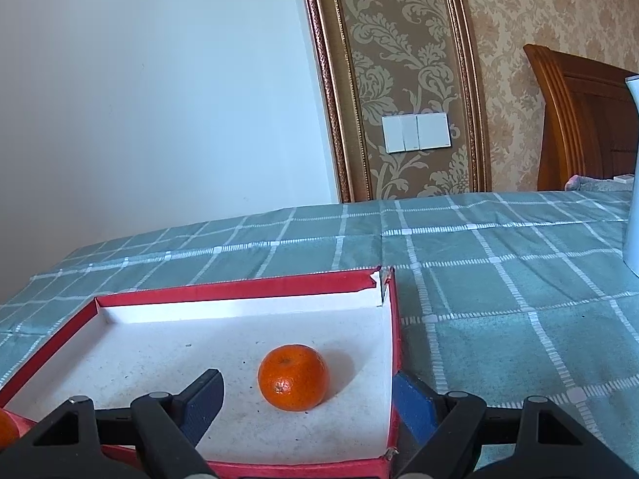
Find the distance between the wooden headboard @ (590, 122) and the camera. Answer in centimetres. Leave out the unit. 76.6
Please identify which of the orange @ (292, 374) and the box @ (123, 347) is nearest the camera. orange
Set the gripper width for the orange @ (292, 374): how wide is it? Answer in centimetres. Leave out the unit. 4.4
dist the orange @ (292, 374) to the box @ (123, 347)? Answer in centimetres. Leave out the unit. 20.2
